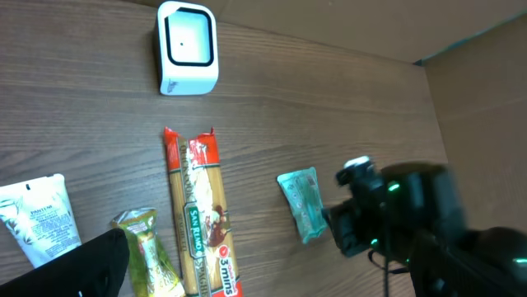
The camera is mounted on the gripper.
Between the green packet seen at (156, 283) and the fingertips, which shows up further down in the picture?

the green packet seen at (156, 283)

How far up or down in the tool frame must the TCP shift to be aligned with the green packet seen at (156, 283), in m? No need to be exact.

down: 0.23

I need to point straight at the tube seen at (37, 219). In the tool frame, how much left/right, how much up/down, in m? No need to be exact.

left: 0.26, then down: 0.13

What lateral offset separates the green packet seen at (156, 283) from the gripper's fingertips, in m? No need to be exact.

left: 0.13

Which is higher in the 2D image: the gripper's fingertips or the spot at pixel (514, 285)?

the gripper's fingertips

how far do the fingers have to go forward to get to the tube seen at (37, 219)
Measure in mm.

167

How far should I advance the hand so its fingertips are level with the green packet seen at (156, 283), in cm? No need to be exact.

15

